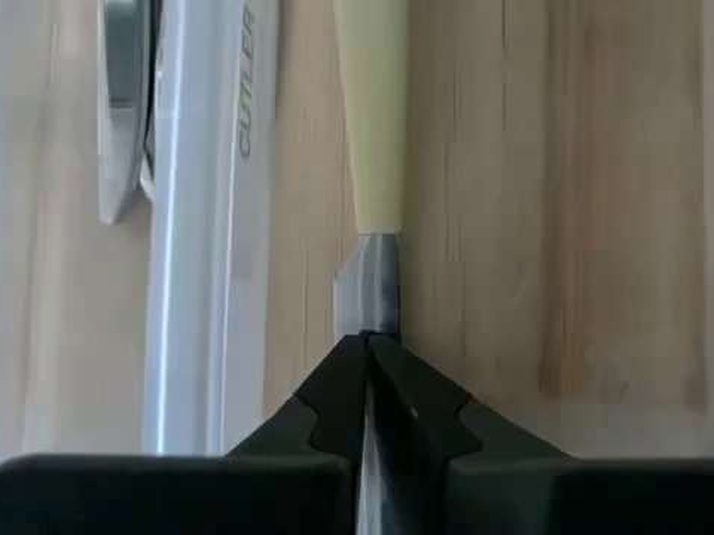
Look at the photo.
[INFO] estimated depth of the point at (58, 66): 137 mm.
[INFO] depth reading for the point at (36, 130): 136 mm.
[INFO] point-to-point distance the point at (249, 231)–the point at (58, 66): 82 mm.
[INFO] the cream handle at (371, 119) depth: 114 mm.
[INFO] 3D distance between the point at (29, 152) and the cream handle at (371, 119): 102 mm.
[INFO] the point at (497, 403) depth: 106 mm.
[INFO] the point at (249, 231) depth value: 121 mm.
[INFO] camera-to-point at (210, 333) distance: 116 mm.
